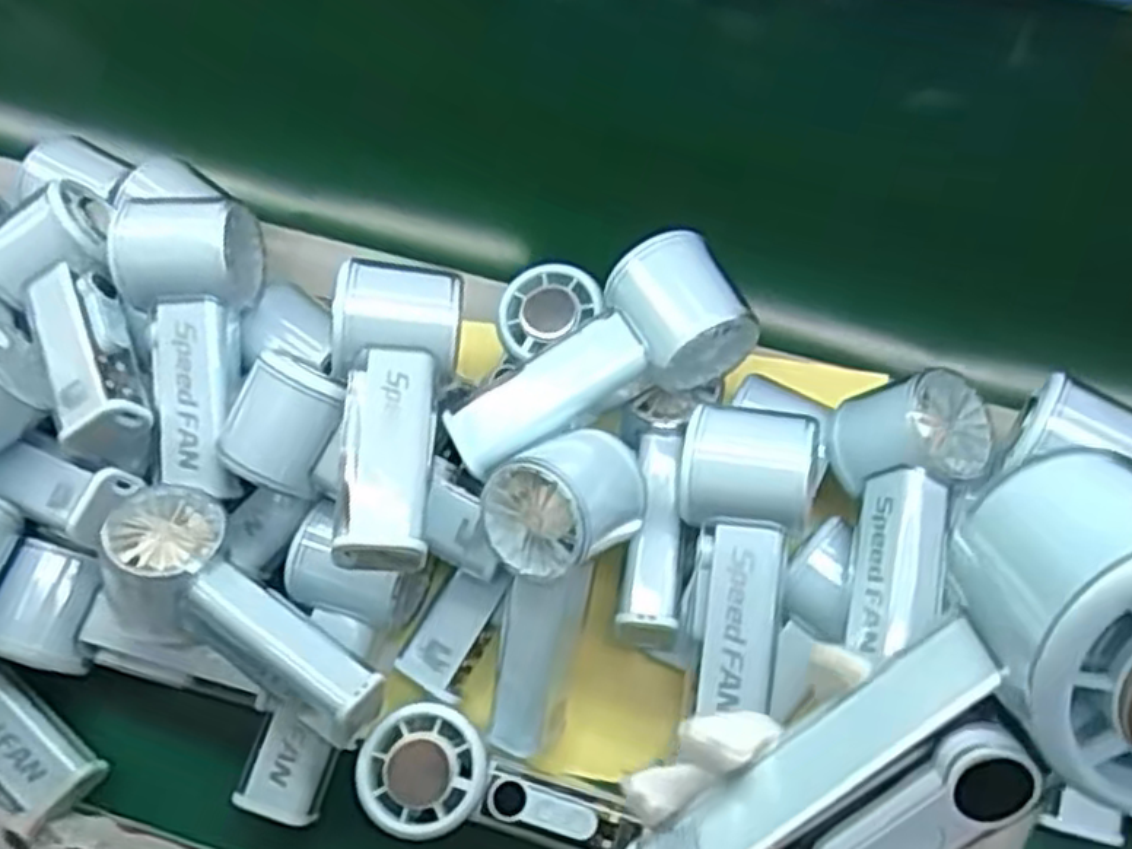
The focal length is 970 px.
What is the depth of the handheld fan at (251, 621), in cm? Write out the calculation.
Opposite edges: (117, 505), (347, 747)
True size ≈ 15.9 cm
Apparent size = sqrt((347 - 117)^2 + (747 - 505)^2) = 334 px
Distance from the camera = focal length * true size / apparent size = 970 * 15.9 / 334 = 46.2 cm
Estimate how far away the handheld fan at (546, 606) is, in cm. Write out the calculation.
Opposite edges: (623, 443), (491, 742)
True size ≈ 15.7 cm
Apparent size = sqrt((623 - 491)^2 + (742 - 443)^2) = 327 px
Distance from the camera = focal length * true size / apparent size = 970 * 15.7 / 327 = 46.6 cm
